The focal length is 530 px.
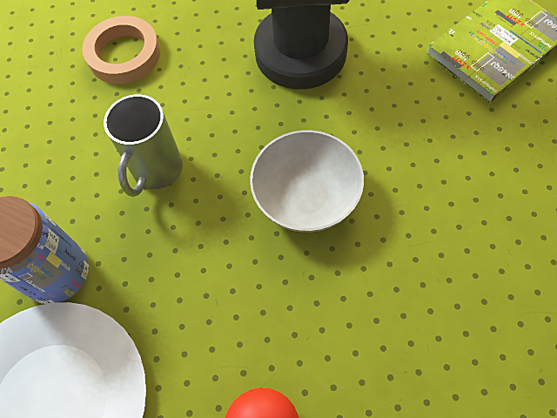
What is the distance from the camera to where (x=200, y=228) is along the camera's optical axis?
696mm

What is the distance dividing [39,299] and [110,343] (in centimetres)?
10.2

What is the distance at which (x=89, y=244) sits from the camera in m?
0.69

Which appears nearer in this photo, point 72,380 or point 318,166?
point 72,380

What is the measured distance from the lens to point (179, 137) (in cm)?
75.8

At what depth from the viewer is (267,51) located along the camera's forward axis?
2.531ft

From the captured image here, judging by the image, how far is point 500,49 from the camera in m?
0.78

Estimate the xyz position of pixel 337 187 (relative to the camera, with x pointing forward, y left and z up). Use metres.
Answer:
(0.705, -0.078, 0.028)

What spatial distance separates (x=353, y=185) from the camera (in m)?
0.68

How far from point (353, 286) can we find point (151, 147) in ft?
0.97

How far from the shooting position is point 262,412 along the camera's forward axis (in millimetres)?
530

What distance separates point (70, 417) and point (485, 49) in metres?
0.73

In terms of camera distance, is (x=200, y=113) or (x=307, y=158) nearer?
(x=307, y=158)

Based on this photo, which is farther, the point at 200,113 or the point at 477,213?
the point at 200,113

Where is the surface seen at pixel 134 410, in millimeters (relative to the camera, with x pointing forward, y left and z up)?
(591, 159, -223)

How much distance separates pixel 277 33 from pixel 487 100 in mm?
314

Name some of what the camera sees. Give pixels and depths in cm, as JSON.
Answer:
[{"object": "mug", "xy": [147, 154], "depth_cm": 64.6}, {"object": "bowl", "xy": [306, 180], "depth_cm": 71.5}]

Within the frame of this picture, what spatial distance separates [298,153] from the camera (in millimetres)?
717
